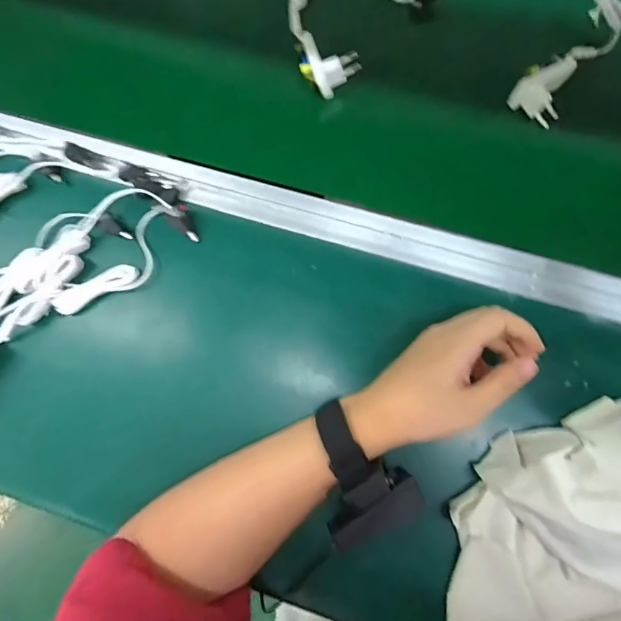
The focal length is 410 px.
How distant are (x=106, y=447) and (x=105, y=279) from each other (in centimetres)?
18.1

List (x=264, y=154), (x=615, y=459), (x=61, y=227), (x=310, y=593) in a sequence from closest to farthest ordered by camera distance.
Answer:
1. (x=615, y=459)
2. (x=310, y=593)
3. (x=61, y=227)
4. (x=264, y=154)

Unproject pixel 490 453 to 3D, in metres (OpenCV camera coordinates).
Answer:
(0.151, 0.116, 0.350)

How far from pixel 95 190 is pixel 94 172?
20 mm

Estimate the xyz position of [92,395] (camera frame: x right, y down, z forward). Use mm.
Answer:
(-223, 83, 433)

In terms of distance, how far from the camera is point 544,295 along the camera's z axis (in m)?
0.38

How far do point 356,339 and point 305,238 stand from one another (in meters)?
0.11

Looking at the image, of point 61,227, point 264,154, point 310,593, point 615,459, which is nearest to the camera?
point 615,459

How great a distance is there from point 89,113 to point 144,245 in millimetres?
660

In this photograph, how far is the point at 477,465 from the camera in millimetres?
350

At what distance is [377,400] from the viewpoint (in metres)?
0.31

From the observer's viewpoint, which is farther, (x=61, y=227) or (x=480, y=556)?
(x=61, y=227)

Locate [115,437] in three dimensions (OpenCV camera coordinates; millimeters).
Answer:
(-202, 127, 445)

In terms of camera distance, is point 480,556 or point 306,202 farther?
point 306,202

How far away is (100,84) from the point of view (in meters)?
0.82

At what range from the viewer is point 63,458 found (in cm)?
43.3

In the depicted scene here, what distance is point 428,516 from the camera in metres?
0.34

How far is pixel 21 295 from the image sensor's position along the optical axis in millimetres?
386

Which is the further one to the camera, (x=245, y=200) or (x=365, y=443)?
(x=245, y=200)

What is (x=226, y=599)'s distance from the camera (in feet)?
0.95

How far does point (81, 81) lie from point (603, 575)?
106.5 centimetres

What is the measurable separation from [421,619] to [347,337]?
22.5cm

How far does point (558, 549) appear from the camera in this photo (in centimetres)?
30.6
